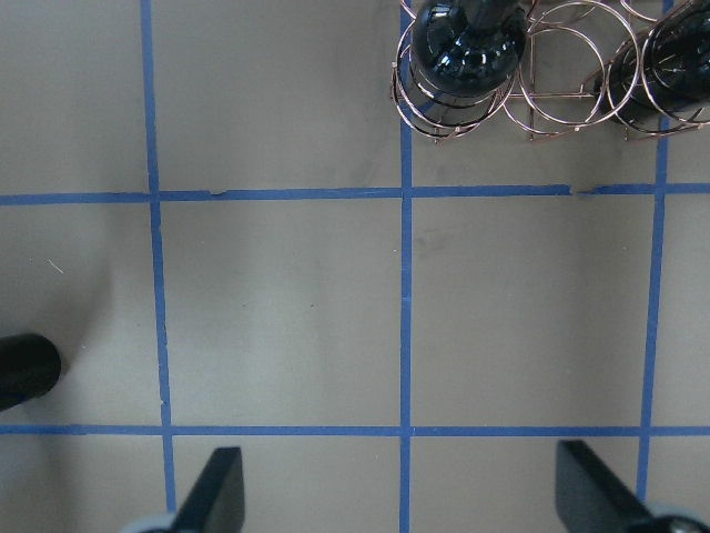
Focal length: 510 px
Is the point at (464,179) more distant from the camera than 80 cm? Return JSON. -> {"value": false}
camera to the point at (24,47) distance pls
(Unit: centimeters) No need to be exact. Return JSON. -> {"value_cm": 48}
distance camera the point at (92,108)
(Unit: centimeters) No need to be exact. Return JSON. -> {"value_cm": 49}
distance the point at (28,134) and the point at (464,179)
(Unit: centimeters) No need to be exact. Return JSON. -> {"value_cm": 42}
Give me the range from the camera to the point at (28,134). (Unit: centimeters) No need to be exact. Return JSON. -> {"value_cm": 49}
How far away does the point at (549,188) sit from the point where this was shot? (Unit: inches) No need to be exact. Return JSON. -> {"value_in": 19}
